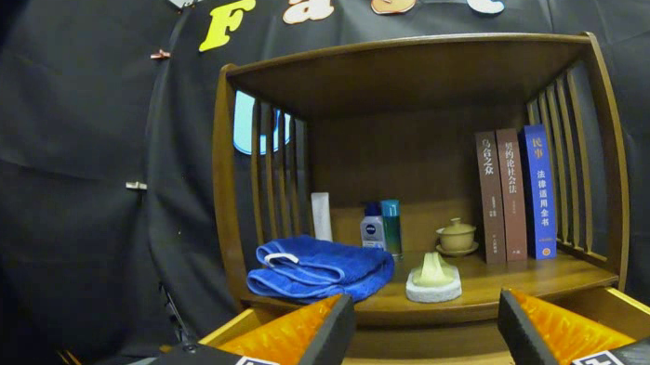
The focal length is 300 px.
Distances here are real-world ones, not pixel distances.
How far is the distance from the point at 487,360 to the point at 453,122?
56.4cm

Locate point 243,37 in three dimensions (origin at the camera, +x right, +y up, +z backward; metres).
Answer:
(-0.431, 0.725, -1.219)

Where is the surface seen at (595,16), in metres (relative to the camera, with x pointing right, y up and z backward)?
(0.950, 0.753, -0.632)

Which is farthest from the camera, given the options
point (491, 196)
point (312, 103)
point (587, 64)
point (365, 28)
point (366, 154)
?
point (365, 28)

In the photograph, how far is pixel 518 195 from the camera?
0.438 metres

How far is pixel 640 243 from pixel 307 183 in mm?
1038

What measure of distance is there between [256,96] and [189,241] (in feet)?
3.128

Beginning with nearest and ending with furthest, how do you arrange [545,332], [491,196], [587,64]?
[545,332]
[587,64]
[491,196]

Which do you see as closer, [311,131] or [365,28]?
[311,131]

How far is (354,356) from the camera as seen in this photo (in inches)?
15.24

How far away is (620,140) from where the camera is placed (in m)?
0.238

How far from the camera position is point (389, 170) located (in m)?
0.685

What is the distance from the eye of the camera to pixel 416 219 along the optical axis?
659mm

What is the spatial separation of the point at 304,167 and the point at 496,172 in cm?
42.9

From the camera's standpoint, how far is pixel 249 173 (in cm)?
110.5

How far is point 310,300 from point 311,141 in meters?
0.471

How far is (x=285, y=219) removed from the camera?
1.977 ft

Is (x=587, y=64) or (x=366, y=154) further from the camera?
(x=366, y=154)

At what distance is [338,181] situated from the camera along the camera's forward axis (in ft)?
2.391

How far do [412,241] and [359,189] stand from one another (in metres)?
0.186

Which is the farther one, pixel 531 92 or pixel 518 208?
pixel 531 92

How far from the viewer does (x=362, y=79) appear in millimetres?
464

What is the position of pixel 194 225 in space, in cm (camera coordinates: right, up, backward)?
(-57.1, -20.4, -120.8)
